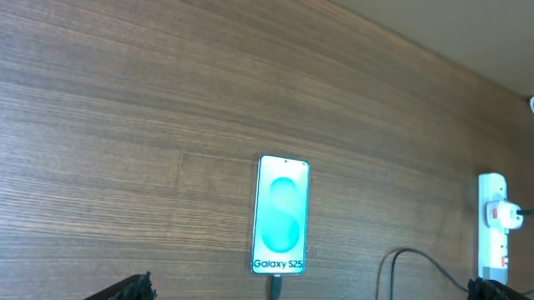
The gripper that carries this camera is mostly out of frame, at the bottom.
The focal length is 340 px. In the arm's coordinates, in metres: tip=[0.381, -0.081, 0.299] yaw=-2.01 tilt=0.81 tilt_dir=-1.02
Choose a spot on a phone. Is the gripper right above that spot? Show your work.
Phone: at (281, 197)
Going straight down, the gripper lands at: (171, 253)
Offset right in the image ≈ 0.125 m
Offset up in the image ≈ 0.069 m
Image right, in the arm's axes = (cos(yaw), sin(yaw)) = (cos(-2.01), sin(-2.01)) = (-0.425, -0.905)
Image up, in the arm's axes = (-sin(yaw), cos(yaw)) = (0.905, -0.425)
Move = offset right * image right + offset up * image up = 0.125 * (-0.425, -0.905) + 0.069 * (0.905, -0.425) = (0.009, -0.142) m
Goal = tip + move = (0.381, -0.081) + (0.009, -0.142) = (0.390, -0.223) m
Distance to move = sqrt(0.009^2 + (-0.142)^2) = 0.142 m
Lined up (within 0.02 m)? 0.142 >= 0.02, so no
